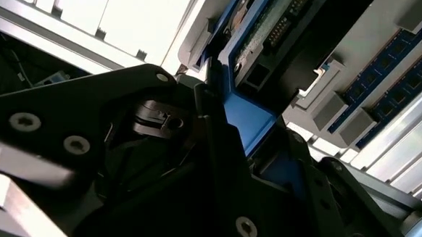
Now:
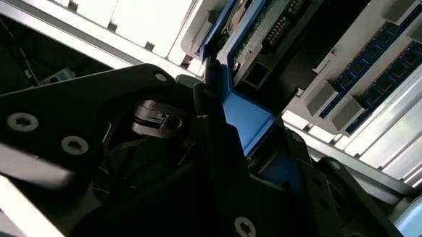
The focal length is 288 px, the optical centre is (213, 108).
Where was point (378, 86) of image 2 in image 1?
[390, 98]
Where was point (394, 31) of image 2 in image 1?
[409, 40]
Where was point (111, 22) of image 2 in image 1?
[99, 29]
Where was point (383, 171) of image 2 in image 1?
[391, 184]
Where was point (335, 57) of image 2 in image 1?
[344, 67]
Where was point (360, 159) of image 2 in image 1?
[367, 172]
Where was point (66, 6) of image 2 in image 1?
[49, 13]
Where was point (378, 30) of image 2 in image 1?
[391, 38]
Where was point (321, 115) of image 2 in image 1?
[329, 129]
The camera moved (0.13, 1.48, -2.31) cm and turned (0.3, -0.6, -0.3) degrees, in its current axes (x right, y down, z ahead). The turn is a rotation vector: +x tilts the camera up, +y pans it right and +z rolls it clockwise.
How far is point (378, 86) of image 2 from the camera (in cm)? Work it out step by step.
Same point in image 1: (390, 98)
Lens distortion: small
Without the rotation = (390, 98) rotated by (-0.3, 0.6, 0.3) degrees = (394, 100)
Disparity in x = 394 - 378 = 16 px
Pixels from centre = 394 - 213 = 181 px
Depth = (focal length * move right - pixels from centre * move ahead) / disparity = (288 * 0.13 - 181 * (-2.31)) / 16 = (37.44 - (-418.11)) / 16 = 455.55 / 16 = 28.5 cm
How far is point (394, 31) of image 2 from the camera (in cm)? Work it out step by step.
Same point in image 1: (409, 40)
Lens distortion: small
Without the rotation = (409, 40) rotated by (-0.3, 0.6, 0.3) degrees = (414, 42)
Disparity in x = 414 - 394 = 20 px
Pixels from centre = 414 - 213 = 201 px
Depth = (focal length * move right - pixels from centre * move ahead) / disparity = (288 * 0.13 - 201 * (-2.31)) / 20 = (37.44 - (-464.31)) / 20 = 501.75 / 20 = 25.1 cm
